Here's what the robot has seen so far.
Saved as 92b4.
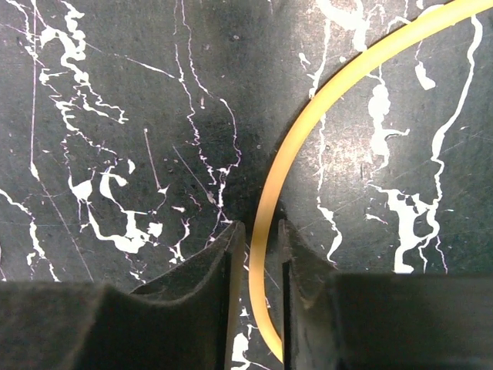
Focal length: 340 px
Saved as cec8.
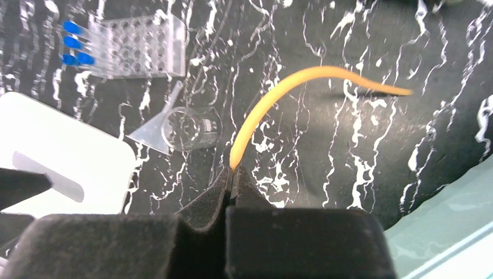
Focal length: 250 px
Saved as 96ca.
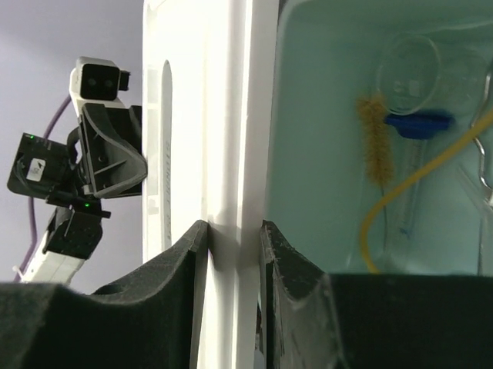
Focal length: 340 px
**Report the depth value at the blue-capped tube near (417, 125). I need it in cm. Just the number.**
28.0

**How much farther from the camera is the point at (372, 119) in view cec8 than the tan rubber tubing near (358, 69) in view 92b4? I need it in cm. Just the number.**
18.2

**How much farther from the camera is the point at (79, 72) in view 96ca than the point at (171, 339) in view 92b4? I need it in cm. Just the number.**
30.7

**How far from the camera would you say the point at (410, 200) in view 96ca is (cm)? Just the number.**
31.6

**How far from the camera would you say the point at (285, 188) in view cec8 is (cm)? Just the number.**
33.4

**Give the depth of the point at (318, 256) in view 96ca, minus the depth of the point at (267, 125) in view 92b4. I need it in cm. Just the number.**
20.4

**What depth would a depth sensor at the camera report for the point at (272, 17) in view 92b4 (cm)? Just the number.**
11.8

